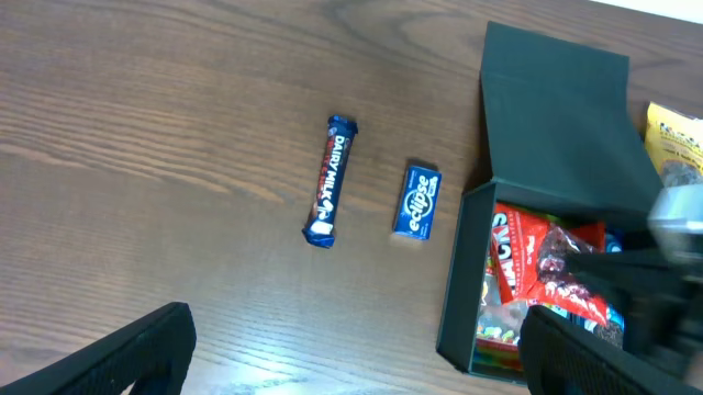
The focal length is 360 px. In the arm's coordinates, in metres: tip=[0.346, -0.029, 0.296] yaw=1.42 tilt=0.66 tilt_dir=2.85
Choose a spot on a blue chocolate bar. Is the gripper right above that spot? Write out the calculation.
Blue chocolate bar: pixel (413, 217)
Where the gripper would land: (322, 282)
Offset right in the image ≈ 0.097 m
Offset up in the image ≈ 0.070 m
Image right, in the arm's axes = (cos(yaw), sin(yaw)) = (cos(1.42), sin(1.42)) = (0.150, 0.989)
Image up, in the arm's axes = (-sin(yaw), cos(yaw)) = (-0.989, 0.150)
Move = offset right × image right + offset up × image up = 0.097 × (0.150, 0.989) + 0.070 × (-0.989, 0.150) = (-0.055, 0.106) m
Goal = tip + move = (0.346, -0.029) + (-0.055, 0.106) = (0.291, 0.077) m
Length of the move = √((-0.055)² + 0.106²) = 0.119 m
Lined up (within 0.02 m)? 0.119 ≥ 0.02, so no
